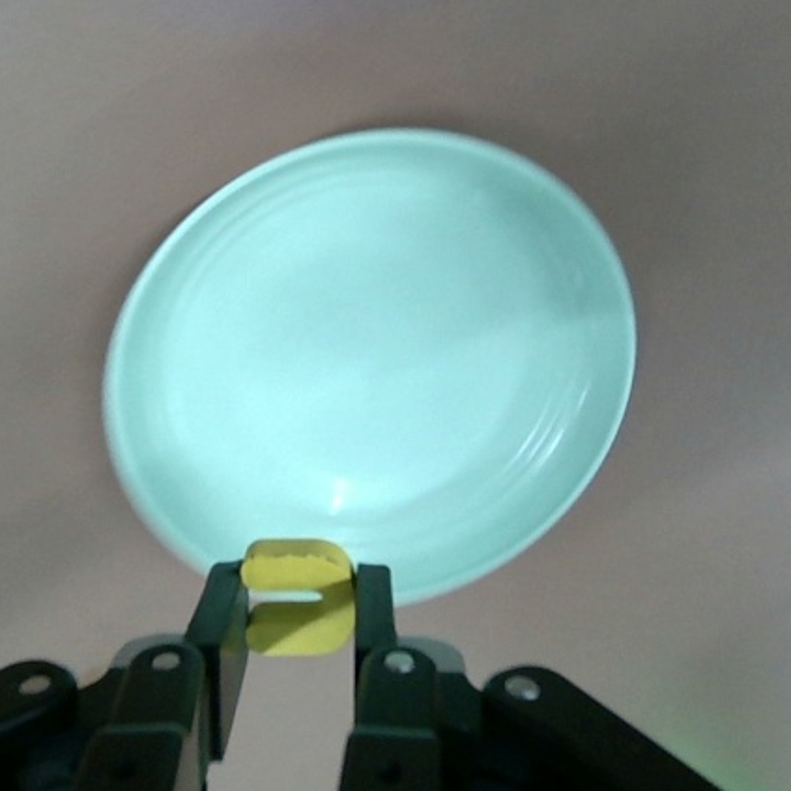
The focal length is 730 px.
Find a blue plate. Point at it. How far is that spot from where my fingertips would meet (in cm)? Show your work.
Where the fingertips would meet: at (304, 608), depth ≈ 16.4 cm
Blue plate: at (371, 356), depth ≈ 28.4 cm
Ahead = object depth - fingertip depth = 28.4 - 16.4 = 12.0 cm
Right of the fingertips ≈ 1.8 cm
Down from the fingertips ≈ -5.5 cm
Total distance = √(ahead² + right² + down²) = √(12.0² + 1.8² + (-5.5)²) = 13.3 cm
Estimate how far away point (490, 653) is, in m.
0.37
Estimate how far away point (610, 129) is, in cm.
26.7
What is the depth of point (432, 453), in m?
0.31
